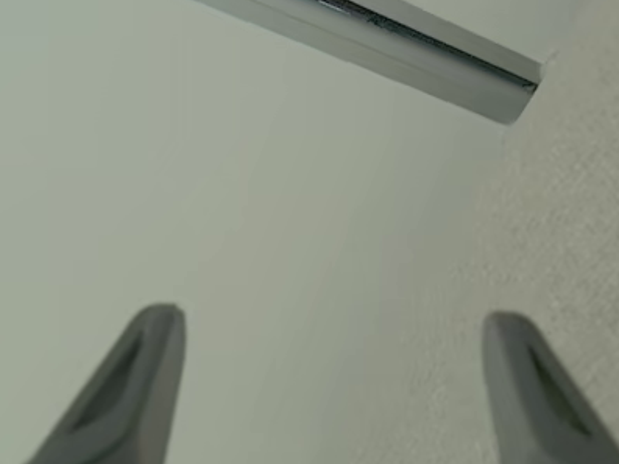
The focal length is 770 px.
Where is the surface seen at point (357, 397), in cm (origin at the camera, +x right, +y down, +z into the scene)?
(3.1, 10.6, 48.0)

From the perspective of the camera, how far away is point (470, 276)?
1.236ft

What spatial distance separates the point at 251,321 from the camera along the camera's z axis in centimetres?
83.1

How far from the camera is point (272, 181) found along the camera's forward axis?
73.9cm

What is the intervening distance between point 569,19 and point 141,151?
40.0 cm

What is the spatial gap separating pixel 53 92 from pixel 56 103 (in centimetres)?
1.1

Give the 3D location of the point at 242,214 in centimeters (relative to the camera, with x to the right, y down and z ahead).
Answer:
(-6.6, -1.7, 75.9)

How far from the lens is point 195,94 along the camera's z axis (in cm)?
69.5

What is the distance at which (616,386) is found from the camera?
227mm

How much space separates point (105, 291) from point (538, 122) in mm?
560

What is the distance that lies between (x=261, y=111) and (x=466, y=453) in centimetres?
45.8

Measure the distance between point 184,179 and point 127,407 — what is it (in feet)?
2.186

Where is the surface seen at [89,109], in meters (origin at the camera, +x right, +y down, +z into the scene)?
(-0.197, -0.109, 0.706)

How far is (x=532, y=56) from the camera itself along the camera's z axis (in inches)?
26.54

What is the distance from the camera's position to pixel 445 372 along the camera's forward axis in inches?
13.98

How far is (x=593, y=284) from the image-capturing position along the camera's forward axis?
0.261 meters

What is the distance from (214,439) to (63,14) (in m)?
0.525

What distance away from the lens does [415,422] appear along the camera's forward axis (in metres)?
0.366
